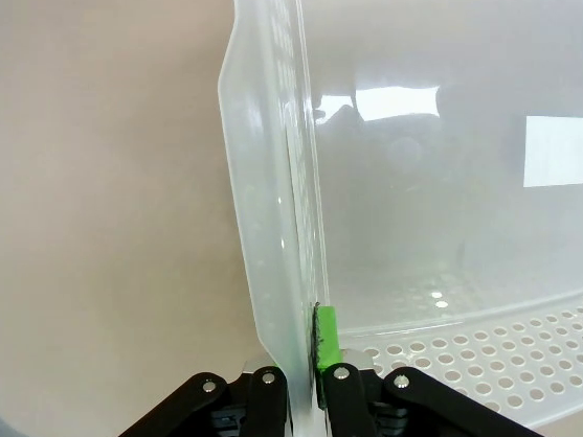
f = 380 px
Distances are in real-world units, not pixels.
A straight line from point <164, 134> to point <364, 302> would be 14 cm long.
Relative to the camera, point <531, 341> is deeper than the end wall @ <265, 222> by 9 cm.
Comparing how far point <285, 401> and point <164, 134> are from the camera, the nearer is point <285, 401>.
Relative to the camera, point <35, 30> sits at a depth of 17 cm.
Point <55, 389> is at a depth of 27 cm.
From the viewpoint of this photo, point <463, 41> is 15 cm away.
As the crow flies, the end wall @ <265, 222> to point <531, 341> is 18 cm.
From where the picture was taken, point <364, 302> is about 20 cm away.
